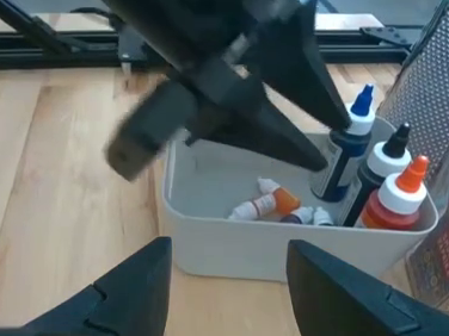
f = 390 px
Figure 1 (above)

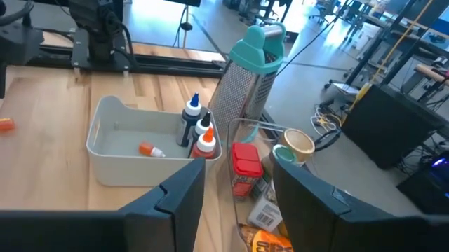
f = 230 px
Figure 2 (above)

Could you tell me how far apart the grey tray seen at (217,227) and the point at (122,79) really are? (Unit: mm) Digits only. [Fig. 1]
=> 335
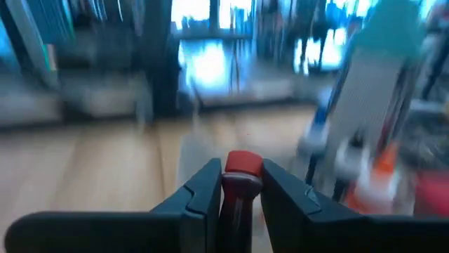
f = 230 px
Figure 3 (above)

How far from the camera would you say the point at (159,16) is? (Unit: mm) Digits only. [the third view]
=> 400
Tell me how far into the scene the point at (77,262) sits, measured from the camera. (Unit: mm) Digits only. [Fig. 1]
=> 311
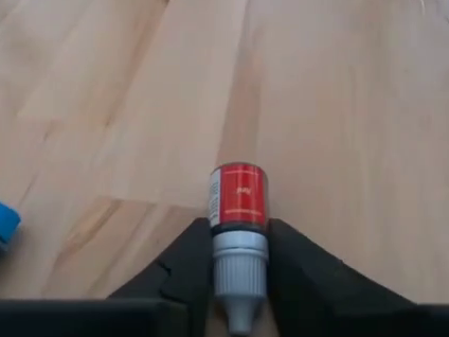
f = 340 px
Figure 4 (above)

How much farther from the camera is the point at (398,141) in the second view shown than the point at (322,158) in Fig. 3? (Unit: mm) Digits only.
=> 1730
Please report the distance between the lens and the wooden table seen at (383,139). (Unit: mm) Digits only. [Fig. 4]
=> 133
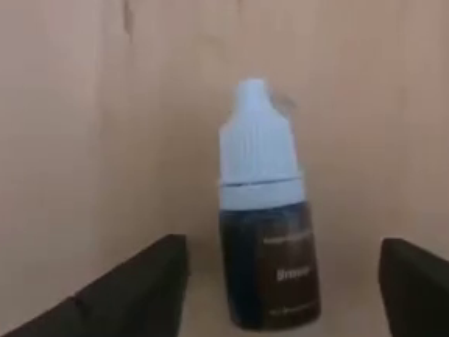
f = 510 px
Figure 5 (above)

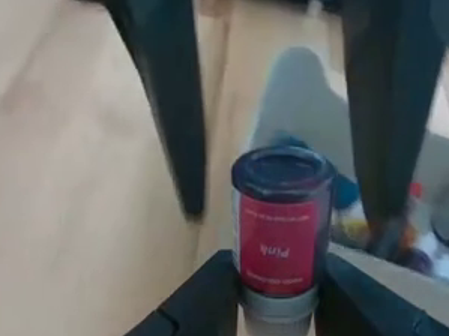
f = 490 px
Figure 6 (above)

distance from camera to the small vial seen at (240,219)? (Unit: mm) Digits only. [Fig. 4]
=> 95
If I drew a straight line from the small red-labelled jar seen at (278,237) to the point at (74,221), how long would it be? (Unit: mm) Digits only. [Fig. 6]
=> 206
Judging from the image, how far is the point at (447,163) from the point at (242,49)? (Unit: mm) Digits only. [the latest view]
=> 194
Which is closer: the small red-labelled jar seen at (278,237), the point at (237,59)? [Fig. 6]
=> small red-labelled jar seen at (278,237)
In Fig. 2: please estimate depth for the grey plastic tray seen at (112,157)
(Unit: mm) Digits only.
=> 301
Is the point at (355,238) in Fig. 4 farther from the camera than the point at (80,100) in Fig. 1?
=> No.
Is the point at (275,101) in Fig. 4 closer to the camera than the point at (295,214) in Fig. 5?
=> No.
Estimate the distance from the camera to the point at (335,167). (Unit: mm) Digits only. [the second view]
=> 1980
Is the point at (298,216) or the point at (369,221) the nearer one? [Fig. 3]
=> point at (369,221)
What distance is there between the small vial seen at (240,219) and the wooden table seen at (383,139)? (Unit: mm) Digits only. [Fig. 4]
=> 72
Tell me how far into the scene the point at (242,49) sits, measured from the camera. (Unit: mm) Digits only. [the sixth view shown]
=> 418
